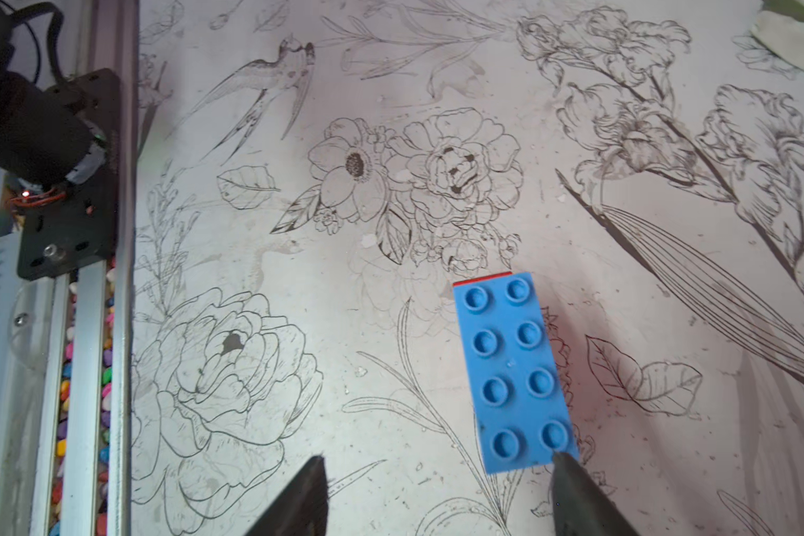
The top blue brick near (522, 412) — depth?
122 mm
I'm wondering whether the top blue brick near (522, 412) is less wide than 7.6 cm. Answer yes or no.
Yes
